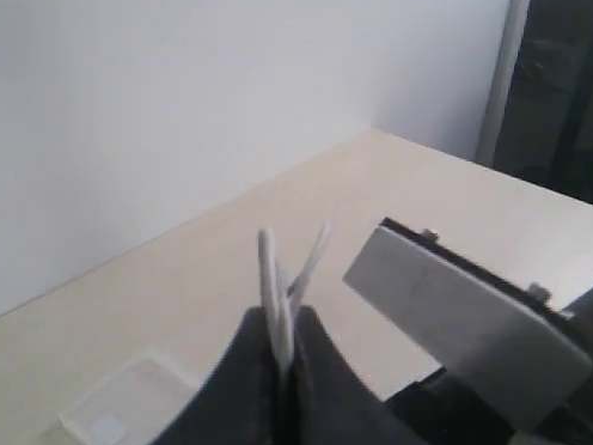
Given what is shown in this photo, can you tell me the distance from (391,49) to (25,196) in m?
0.723

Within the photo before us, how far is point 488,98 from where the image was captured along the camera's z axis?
1575mm

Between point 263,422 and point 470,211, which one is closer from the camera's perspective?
point 263,422

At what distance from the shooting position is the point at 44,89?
586 mm

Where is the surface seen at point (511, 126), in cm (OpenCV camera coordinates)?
(108.5, -49.0, 302.2)

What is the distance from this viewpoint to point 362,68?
3.407 ft

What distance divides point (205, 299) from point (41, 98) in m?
0.288

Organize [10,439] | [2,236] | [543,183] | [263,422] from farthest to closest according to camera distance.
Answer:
[543,183] → [2,236] → [10,439] → [263,422]

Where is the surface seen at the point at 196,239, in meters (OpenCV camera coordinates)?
(-0.137, 0.024, 0.803)

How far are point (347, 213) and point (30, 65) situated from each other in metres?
0.483

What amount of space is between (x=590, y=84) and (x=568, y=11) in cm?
49.3

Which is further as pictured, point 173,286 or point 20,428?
point 173,286

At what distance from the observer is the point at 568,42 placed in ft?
9.030

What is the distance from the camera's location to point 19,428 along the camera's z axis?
0.543 m

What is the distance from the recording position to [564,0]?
2.701 m

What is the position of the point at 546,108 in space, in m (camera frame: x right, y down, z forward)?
(1.340, -0.615, 3.207)

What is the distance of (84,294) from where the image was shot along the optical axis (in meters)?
0.699

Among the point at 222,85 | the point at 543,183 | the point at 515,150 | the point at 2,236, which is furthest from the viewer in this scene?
the point at 515,150

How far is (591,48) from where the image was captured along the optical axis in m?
2.366

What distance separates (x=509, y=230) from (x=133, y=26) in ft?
1.906

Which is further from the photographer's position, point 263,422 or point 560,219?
point 560,219

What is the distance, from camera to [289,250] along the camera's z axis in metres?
0.793
